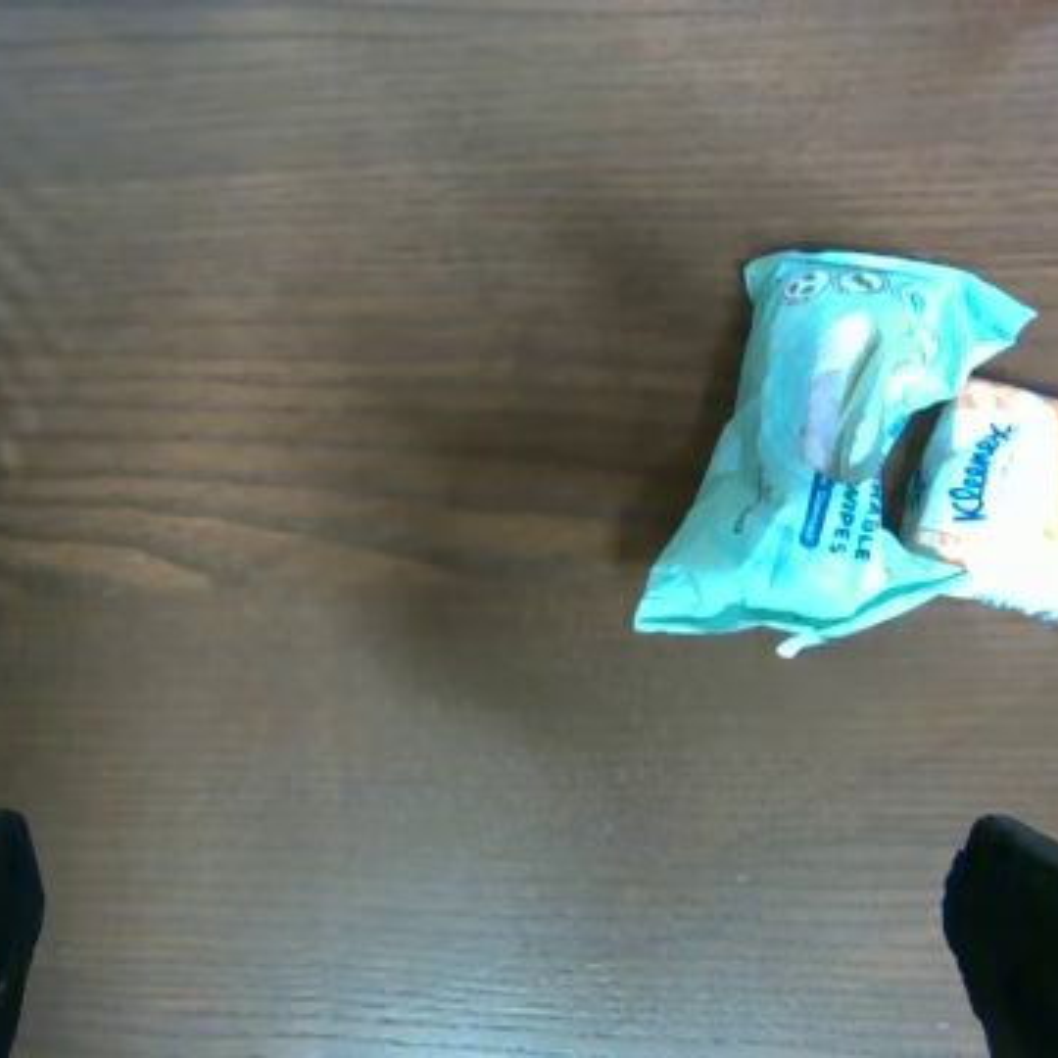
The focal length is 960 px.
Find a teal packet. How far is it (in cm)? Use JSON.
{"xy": [783, 559], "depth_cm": 22.6}
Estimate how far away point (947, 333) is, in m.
0.244
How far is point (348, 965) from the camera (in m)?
0.252
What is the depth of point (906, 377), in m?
0.239
